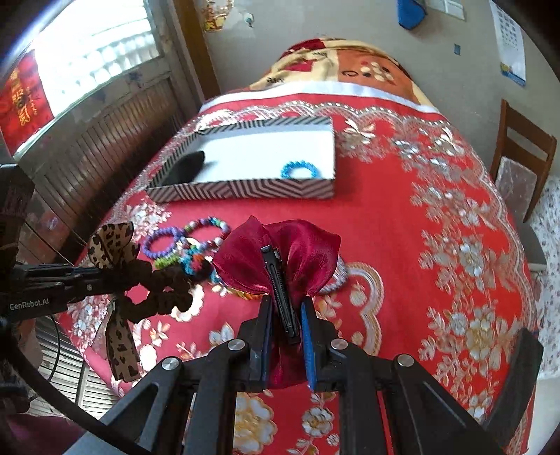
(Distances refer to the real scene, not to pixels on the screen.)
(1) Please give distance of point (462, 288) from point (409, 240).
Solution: 92 mm.
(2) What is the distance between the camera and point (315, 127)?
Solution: 403 mm.
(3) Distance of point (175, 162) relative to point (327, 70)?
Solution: 493 mm.
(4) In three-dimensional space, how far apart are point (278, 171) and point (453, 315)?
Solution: 323 mm.
